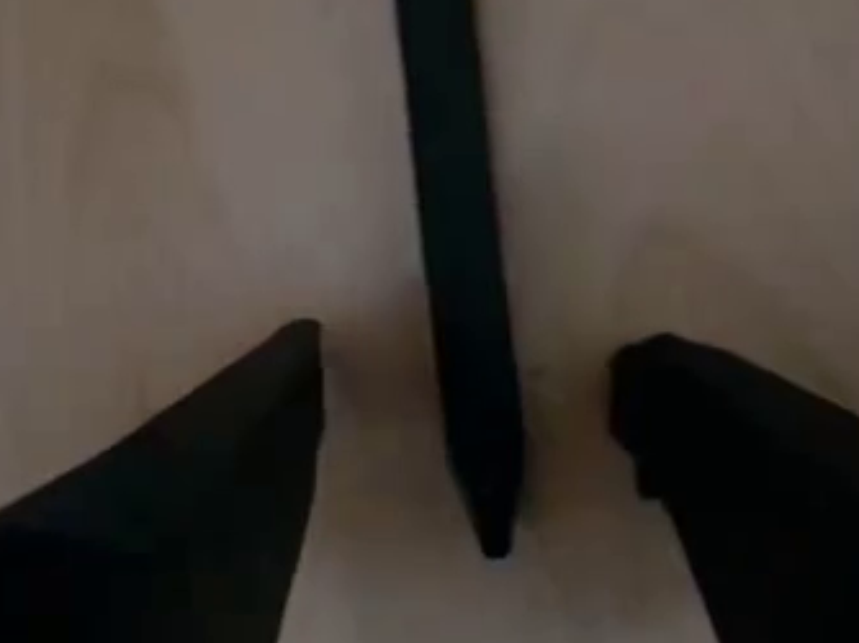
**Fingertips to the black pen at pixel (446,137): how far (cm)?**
3.0

